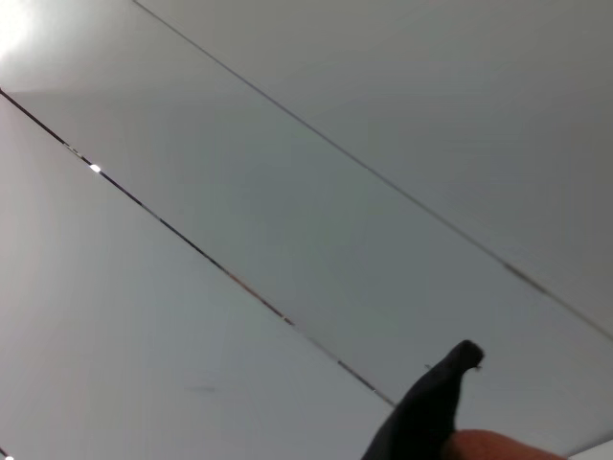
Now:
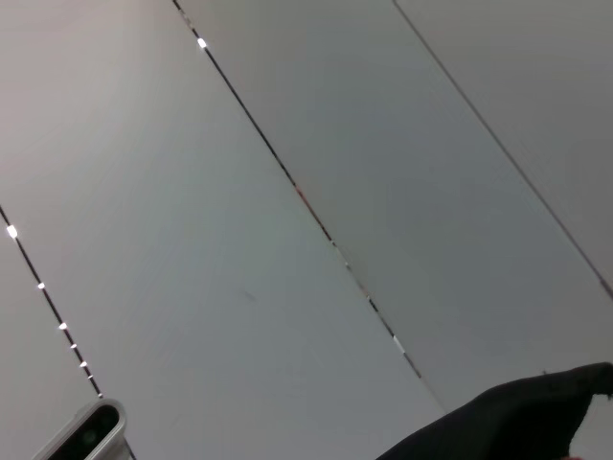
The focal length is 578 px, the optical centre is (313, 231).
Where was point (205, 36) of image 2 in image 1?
[96, 162]
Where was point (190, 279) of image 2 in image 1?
[147, 396]
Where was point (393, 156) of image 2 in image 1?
[298, 217]
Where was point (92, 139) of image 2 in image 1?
[11, 293]
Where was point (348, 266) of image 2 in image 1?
[296, 330]
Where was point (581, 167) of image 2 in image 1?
[451, 176]
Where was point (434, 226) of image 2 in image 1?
[355, 267]
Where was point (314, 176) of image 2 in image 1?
[237, 258]
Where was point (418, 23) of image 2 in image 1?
[276, 98]
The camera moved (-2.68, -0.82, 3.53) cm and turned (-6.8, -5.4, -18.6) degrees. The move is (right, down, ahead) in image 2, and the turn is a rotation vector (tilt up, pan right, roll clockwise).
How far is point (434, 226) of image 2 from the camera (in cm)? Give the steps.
Same point in image 1: (355, 267)
Lens distortion: small
Without the rotation = (355, 267) rotated by (6.8, 5.4, 18.6) degrees = (407, 220)
Parallax in x = 407 - 434 = -27 px
Pixels from centre = 407 - 313 = 94 px
Depth = (focal length * move right - pixels from centre * move ahead) / parallax = (578 * (-2.68) - 94 * 3.53) / (-27) = (-1549.04 - 331.82) / (-27) = -1880.86 / (-27) = 69.7 cm
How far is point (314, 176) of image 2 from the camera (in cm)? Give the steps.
Same point in image 1: (237, 258)
Lens distortion: small
Without the rotation = (237, 258) rotated by (6.8, 5.4, 18.6) degrees = (297, 174)
Parallax in x = 297 - 314 = -17 px
Pixels from centre = 297 - 313 = -16 px
Depth = (focal length * move right - pixels from centre * move ahead) / parallax = (578 * (-2.68) - (-16) * 3.53) / (-17) = (-1549.04 - (-56.48)) / (-17) = -1492.56 / (-17) = 87.8 cm
